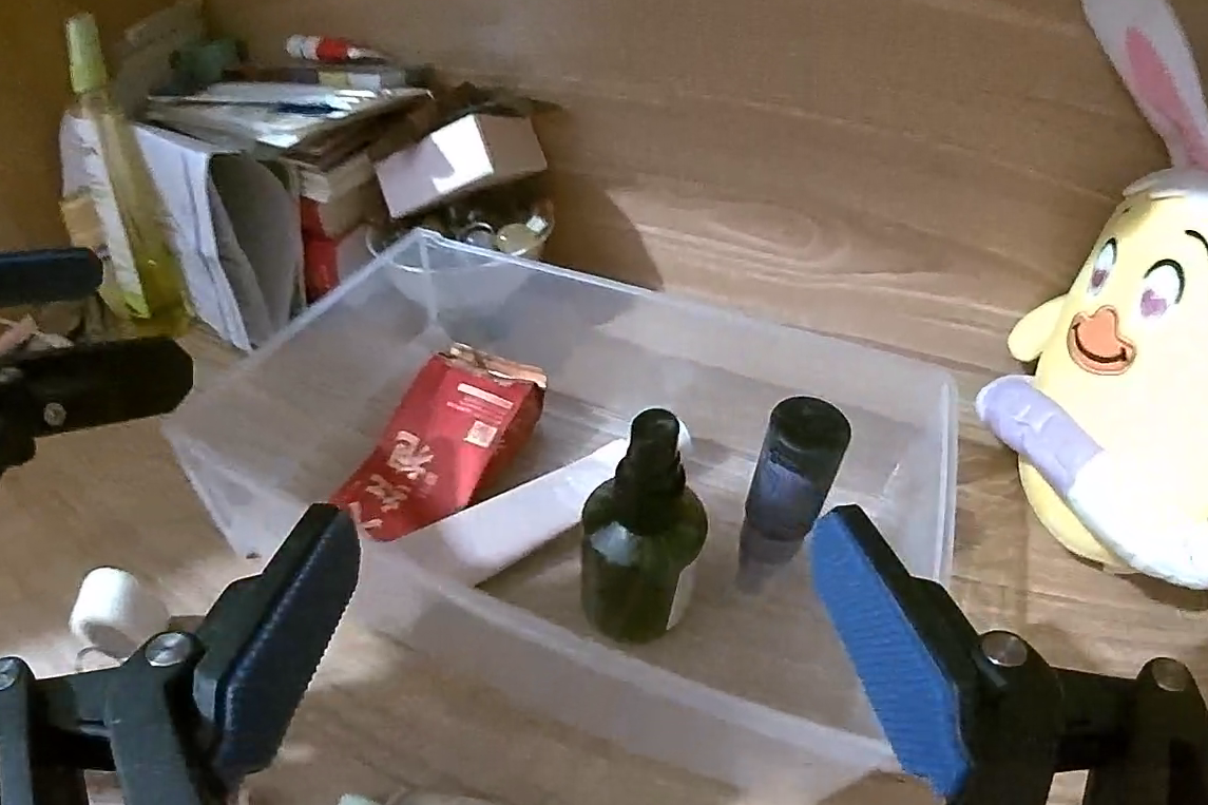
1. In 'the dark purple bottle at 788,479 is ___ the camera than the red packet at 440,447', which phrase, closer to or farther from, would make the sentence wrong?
farther from
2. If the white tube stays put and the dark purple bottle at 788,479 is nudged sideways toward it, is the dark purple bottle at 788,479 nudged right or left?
left
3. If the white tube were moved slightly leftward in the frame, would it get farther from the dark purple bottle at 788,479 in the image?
yes
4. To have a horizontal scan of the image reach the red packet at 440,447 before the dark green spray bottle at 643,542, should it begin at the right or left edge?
left
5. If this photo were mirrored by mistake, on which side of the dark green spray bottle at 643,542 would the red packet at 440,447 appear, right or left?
right
